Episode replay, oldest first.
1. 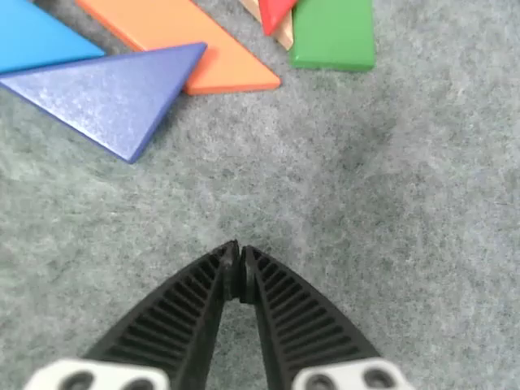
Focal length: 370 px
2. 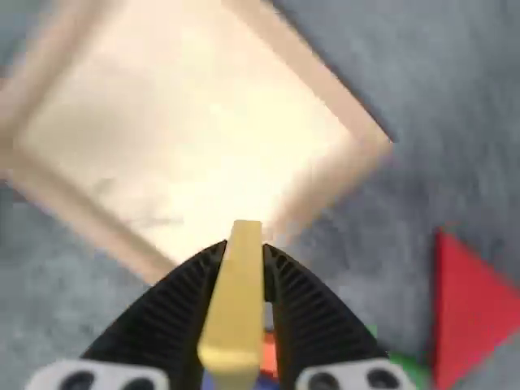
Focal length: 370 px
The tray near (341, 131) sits 15.5 cm from the camera.
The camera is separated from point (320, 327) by 8.8 cm.
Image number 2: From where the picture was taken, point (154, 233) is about 17.2 cm away.
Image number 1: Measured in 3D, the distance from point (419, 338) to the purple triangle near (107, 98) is 15.0 cm.
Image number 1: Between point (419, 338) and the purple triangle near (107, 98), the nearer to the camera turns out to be the purple triangle near (107, 98).
